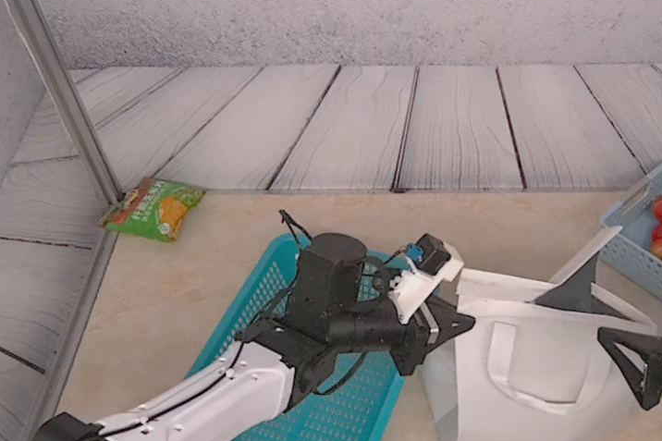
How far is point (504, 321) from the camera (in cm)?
81.4
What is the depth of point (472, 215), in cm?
121.7
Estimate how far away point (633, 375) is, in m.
0.613
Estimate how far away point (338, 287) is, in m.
0.659
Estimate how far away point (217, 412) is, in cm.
54.1
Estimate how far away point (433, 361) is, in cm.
92.3
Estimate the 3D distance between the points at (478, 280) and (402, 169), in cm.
51.1
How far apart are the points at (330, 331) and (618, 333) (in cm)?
27.1
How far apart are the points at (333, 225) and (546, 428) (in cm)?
54.0
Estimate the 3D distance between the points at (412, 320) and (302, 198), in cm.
58.1
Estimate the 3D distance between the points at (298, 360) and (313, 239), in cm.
12.6
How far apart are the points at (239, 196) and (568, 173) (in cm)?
58.9
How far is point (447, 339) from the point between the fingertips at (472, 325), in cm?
3.8
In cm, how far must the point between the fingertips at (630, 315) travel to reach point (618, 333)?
5.7
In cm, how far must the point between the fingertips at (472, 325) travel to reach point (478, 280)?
6.6
